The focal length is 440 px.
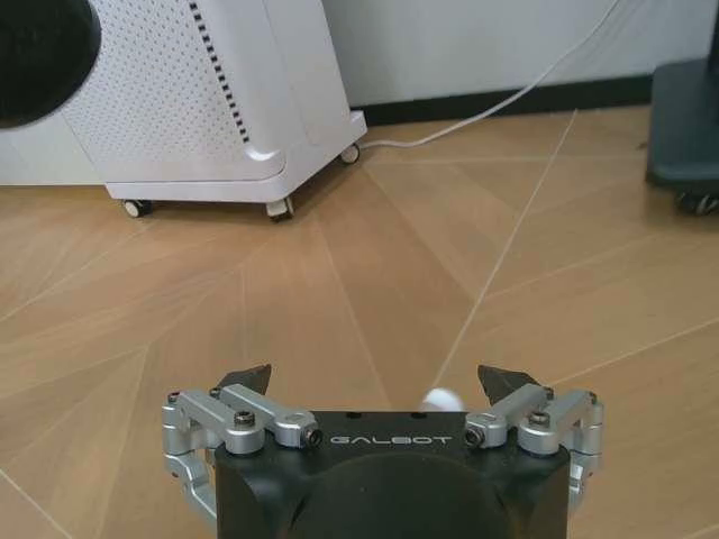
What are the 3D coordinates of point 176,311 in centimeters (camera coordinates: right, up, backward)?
(-27.0, -6.0, -67.1)

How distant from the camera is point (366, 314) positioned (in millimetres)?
548

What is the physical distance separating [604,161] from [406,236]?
1.166ft

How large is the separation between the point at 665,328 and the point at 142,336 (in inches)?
25.49

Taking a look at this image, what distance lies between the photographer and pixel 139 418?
500mm

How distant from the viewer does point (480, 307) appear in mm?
508

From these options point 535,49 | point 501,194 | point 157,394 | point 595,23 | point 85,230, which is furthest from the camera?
point 85,230

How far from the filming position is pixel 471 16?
3.010 feet

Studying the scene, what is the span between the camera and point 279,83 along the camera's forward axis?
2.408 ft

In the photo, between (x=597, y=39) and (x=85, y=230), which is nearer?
(x=597, y=39)

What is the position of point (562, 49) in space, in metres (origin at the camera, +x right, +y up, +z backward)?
(0.417, 0.444, -0.870)

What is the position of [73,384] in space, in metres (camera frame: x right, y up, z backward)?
(-0.375, -0.151, -0.586)

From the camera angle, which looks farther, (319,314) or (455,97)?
(455,97)

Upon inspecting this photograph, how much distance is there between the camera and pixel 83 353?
0.643m

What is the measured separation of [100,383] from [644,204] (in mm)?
759

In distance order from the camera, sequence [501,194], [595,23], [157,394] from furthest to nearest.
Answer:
[595,23]
[501,194]
[157,394]

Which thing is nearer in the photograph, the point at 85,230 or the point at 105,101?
the point at 105,101

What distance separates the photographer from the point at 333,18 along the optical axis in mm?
1066

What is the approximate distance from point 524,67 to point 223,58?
2.064 feet

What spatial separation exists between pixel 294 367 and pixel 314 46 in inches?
23.70

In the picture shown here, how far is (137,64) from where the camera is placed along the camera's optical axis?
29.02 inches

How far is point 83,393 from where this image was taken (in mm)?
564

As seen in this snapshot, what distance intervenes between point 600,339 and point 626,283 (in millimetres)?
95
